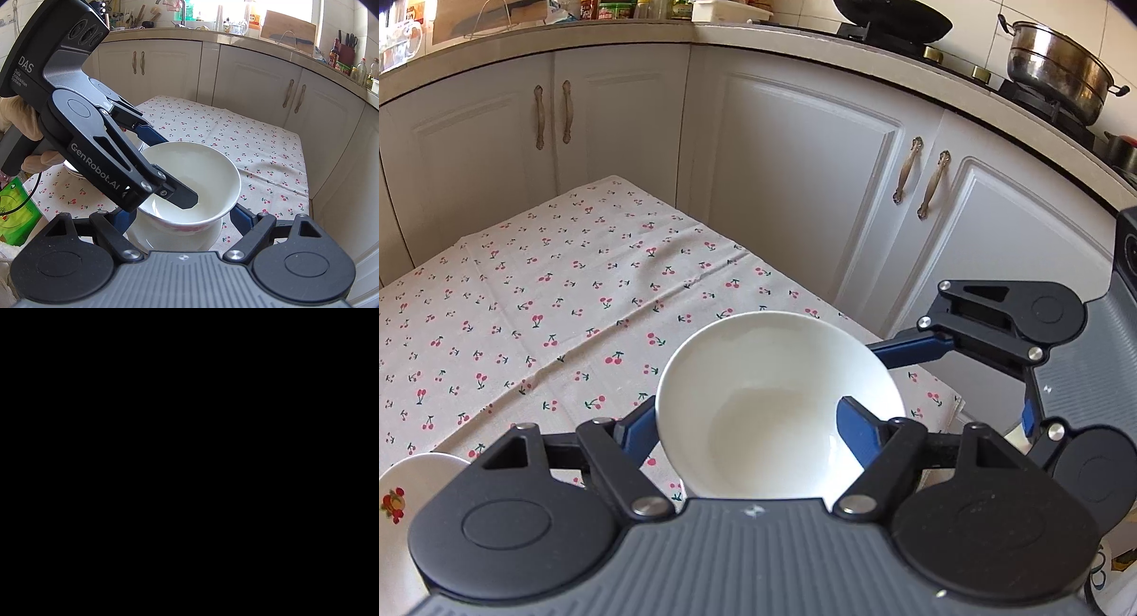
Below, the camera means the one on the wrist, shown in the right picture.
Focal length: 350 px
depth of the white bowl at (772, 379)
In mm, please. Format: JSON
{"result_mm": 186}
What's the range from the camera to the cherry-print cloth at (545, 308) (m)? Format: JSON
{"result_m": 0.317}
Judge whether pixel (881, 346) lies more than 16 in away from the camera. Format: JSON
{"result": false}
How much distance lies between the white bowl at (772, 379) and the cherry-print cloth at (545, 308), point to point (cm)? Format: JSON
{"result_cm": 26.2}
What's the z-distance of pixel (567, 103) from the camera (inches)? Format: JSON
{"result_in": 21.9}
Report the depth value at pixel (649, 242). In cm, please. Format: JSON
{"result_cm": 40.8}
